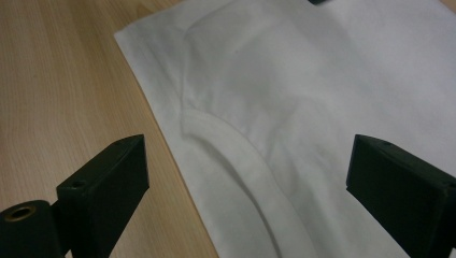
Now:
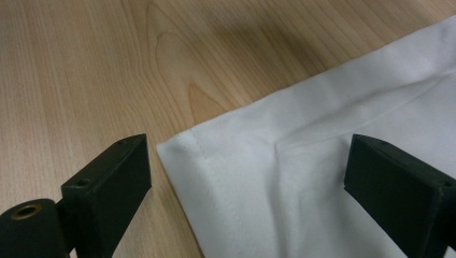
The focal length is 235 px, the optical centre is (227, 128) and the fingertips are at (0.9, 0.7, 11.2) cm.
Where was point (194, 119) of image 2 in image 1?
[137, 18]
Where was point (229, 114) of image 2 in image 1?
[158, 13]
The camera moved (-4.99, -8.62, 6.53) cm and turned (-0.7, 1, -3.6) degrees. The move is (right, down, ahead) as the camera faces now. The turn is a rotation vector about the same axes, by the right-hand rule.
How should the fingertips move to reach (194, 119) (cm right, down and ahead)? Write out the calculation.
Match in image 1: (137, 18)
Lens distortion: small
With the camera's turn undone = (137, 18) rotated by (0.7, -1, 3.6) degrees = (139, 8)
Shift in y = 8 - 119 = -111 px
Pixels from centre = 8 - 128 = -120 px
Depth = (focal length * move down - pixels from centre * move ahead) / shift = (235 * (-8.62) - (-120) * 6.53) / (-111) = (-2025.7 - (-783.6)) / (-111) = -1242.1 / (-111) = 11.2 cm
Right of the camera = (x - centre x) * depth / focal length = (194 - 227) * 11.2 / 235 = -1.6 cm
Down from the camera = (y - centre y) * depth / focal length = (119 - 128) * 11.2 / 235 = -0.4 cm
From the fingertips = (right, down, depth) - fingertips = (-1.6, -0.4, 11.2) - (0.9, 0.7, 11.2) = (-2.5, -1.1, 0.0) cm
Between the fingers? maybe
